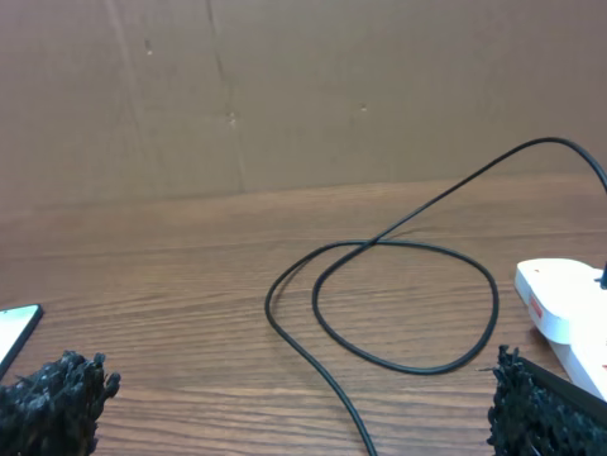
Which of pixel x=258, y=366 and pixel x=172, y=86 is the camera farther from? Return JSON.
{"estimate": "pixel x=172, y=86"}
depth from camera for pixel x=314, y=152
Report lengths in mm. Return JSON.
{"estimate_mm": 616}
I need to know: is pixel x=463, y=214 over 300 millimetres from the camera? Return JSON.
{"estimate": true}
